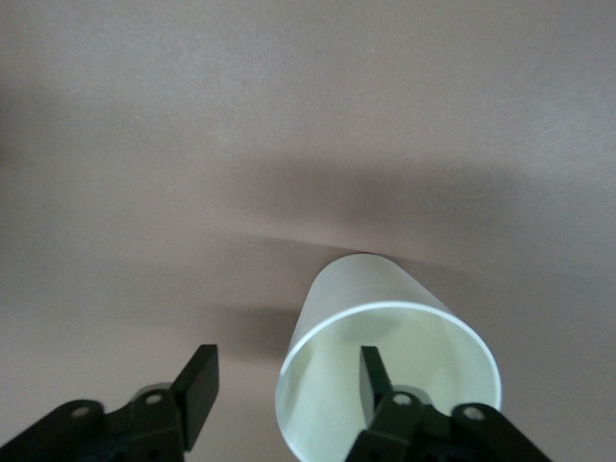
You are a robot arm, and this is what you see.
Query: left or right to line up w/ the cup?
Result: Right
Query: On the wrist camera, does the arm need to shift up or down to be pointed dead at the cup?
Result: Up
